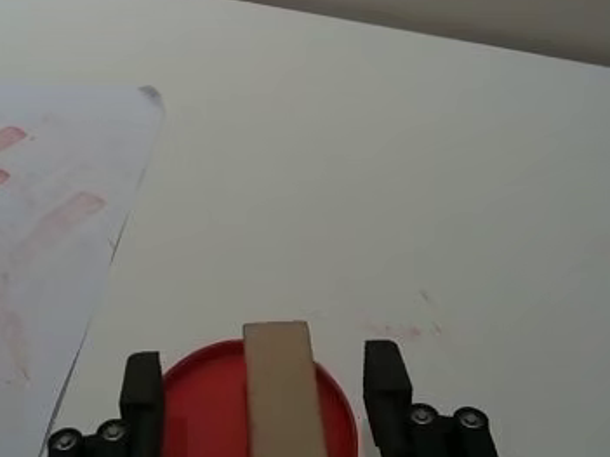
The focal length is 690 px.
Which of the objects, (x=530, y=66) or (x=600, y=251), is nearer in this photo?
(x=600, y=251)

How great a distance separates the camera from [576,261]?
0.26m

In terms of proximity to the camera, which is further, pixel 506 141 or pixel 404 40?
pixel 404 40

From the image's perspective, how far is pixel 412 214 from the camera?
0.27m

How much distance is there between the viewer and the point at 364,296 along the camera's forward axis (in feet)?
0.80

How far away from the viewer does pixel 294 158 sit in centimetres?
28.6

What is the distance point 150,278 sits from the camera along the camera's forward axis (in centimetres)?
24.1

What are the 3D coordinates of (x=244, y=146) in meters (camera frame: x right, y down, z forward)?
(-0.026, -0.035, 0.288)

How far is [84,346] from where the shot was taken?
0.22 metres

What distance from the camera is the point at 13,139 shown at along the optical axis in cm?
28.0

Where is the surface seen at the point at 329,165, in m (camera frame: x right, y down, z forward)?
(0.010, -0.026, 0.285)

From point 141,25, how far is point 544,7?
0.20m

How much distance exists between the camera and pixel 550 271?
0.26 metres

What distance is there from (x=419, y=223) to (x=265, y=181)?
0.207 ft

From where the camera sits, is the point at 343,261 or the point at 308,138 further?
the point at 308,138

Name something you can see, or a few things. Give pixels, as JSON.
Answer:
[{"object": "stamp", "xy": [282, 421]}]

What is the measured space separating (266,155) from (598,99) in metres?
0.15

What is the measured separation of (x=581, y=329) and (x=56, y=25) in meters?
0.27
